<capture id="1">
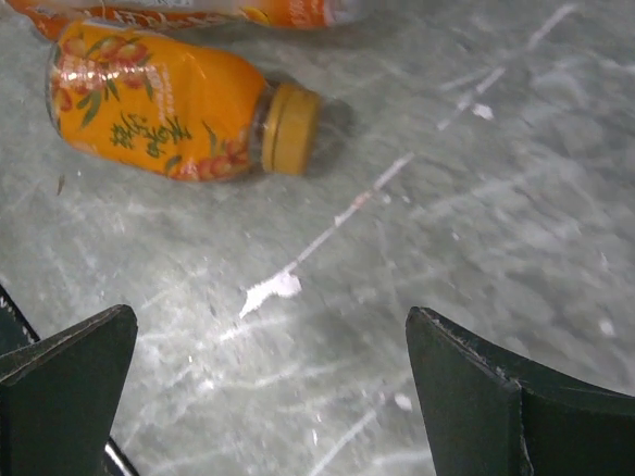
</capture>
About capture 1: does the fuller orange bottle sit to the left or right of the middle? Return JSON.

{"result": "left"}

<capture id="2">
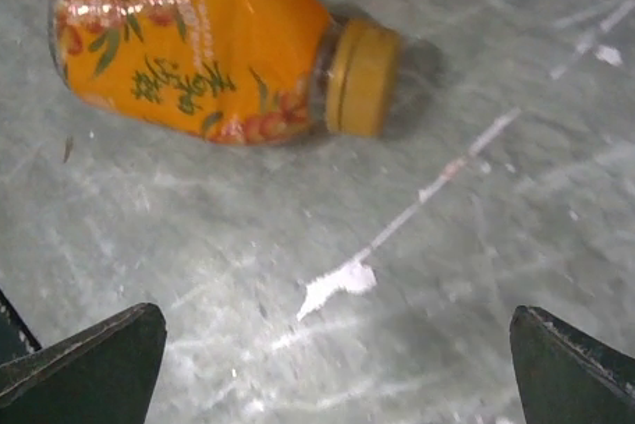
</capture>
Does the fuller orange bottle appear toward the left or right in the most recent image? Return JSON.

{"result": "left"}

